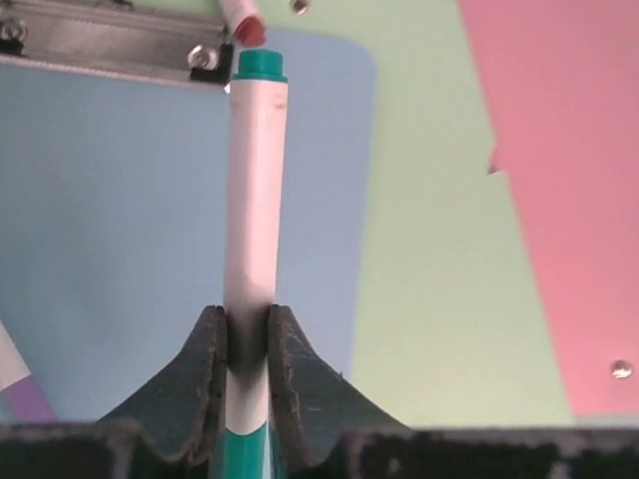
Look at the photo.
**Range to the teal marker near (255, 192)? I need it in centimeters.**
13.5 centimeters

**What is the direct line distance between the teal marker near (255, 192) and the point at (464, 113)? I need it in centimeters.**
16.3 centimeters

**How far is the point at (233, 194) from the point at (598, 109)? I need it in centimeters.**
23.1 centimeters

**Which is at less depth: the point at (598, 109) or the point at (200, 255)?**
the point at (200, 255)

**Tell me: the point at (233, 194) or the point at (387, 88), which is nearer the camera?**
the point at (233, 194)

**Does the point at (43, 317) fall at a range of less than 50 centimeters from the camera?**
yes

**The point at (464, 113) or the point at (248, 306): which one is farther away from the camera?**
the point at (464, 113)

**Compute the norm of the vector from the point at (43, 317) to the point at (200, 255). I need it in centimeters.**
6.3 centimeters

